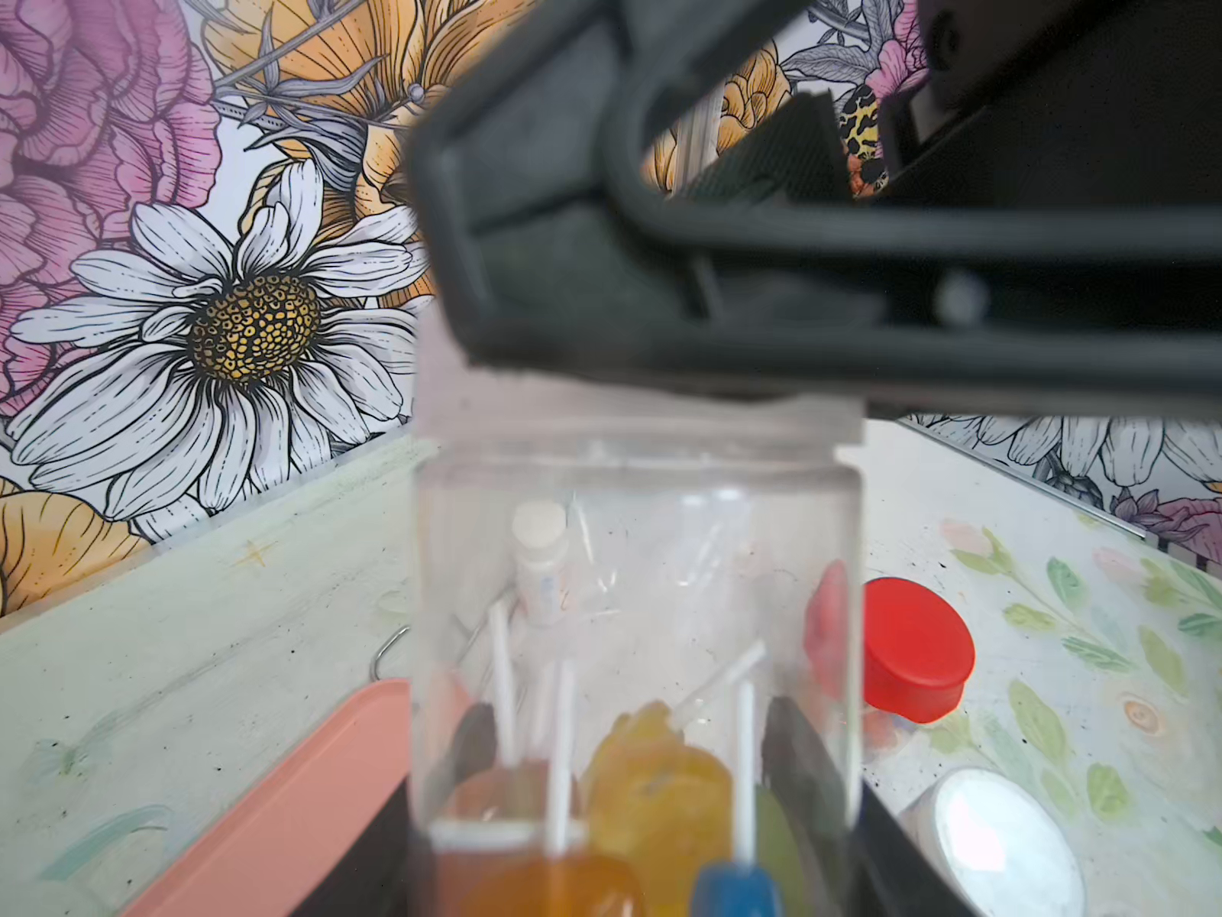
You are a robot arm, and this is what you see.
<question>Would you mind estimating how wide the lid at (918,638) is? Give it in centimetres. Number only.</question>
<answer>6.1</answer>
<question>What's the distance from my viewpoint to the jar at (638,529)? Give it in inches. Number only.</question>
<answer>2.1</answer>
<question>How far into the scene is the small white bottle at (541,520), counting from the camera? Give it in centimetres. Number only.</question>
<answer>5.2</answer>
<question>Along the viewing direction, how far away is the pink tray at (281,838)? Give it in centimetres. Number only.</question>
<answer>28.9</answer>
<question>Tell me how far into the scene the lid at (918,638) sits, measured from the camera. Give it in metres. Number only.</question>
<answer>0.286</answer>
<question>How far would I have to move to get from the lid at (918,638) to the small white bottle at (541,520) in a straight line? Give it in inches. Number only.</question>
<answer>11.9</answer>
